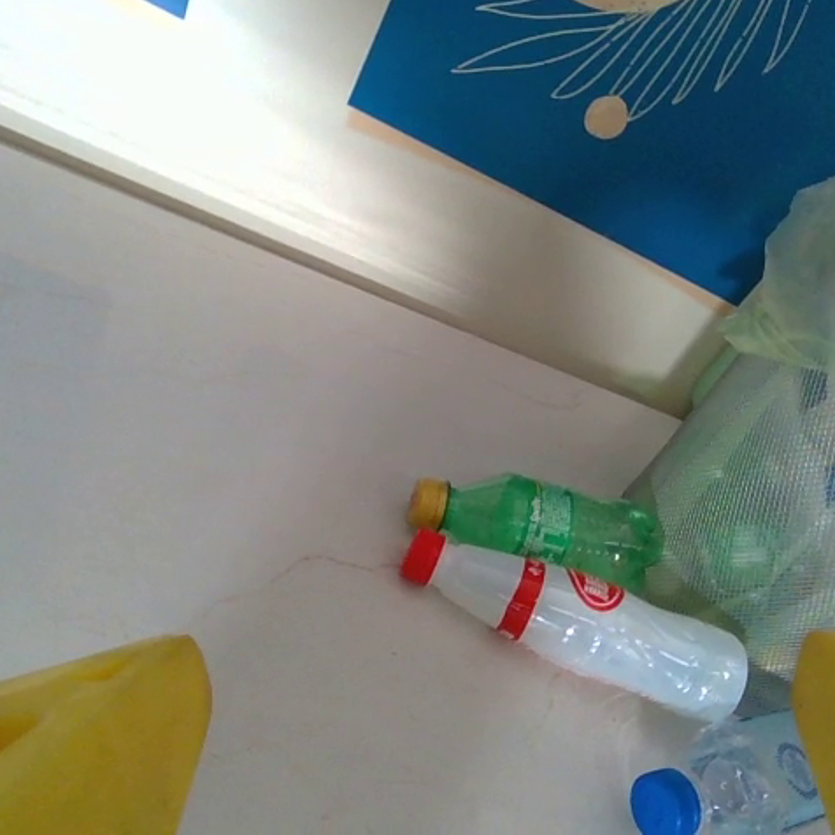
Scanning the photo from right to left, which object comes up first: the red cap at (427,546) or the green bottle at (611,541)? the green bottle
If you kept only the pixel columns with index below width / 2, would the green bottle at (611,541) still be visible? no
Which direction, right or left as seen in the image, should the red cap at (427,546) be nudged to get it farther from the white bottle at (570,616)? left
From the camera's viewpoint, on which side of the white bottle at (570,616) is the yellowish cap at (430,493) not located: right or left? right
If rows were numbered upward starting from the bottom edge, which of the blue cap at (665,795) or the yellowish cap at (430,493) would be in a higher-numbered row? the yellowish cap
